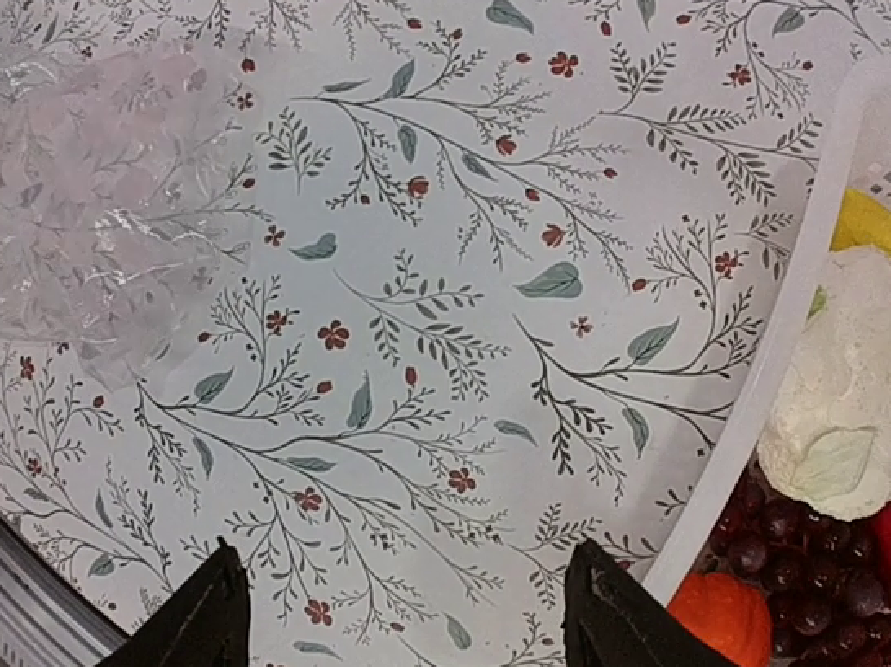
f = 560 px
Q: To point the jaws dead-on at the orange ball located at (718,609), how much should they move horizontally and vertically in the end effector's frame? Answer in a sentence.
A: Move the gripper 5.5 inches to the right and 4.7 inches down.
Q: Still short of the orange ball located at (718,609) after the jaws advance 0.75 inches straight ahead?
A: Yep
